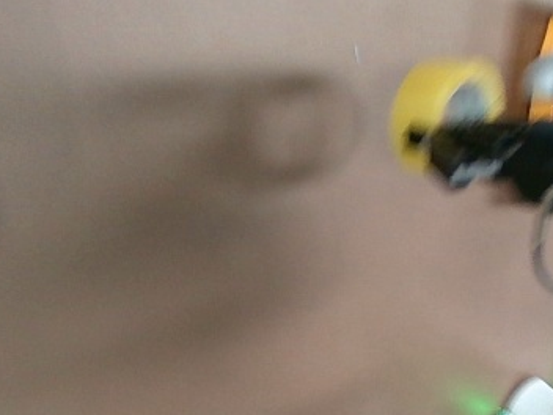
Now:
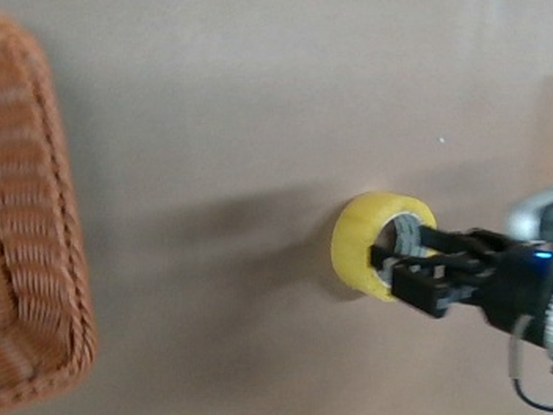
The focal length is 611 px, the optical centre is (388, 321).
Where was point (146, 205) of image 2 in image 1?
[18, 95]
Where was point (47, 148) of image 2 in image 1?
out of view
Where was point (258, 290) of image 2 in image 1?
[154, 196]
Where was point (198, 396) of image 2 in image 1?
[94, 305]
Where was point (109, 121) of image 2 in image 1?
out of view
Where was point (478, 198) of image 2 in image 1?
hidden
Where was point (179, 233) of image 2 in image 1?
[59, 129]
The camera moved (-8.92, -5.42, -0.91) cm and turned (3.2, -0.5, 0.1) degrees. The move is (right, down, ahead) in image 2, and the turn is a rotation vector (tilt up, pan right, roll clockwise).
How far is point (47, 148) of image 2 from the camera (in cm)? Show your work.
Match in image 1: out of view, so can't triangulate
Estimated depth ≈ 37.8 cm
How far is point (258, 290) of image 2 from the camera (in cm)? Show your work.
Match in image 1: (154, 196)
Lens distortion: small
With the camera's turn undone = (154, 196) rotated by (-3.2, 0.5, -0.1) degrees = (162, 232)
Disparity in x = 162 − 258 = -96 px
Pixels from centre = 162 − 388 = -226 px
Depth = (focal length × move right − pixels from centre × move ahead) ÷ disparity = (611 × (-8.92) − (-226) × (-0.91)) ÷ (-96) = (-5450.12 − 205.66) ÷ (-96) = -5655.78 ÷ (-96) = 58.9 cm
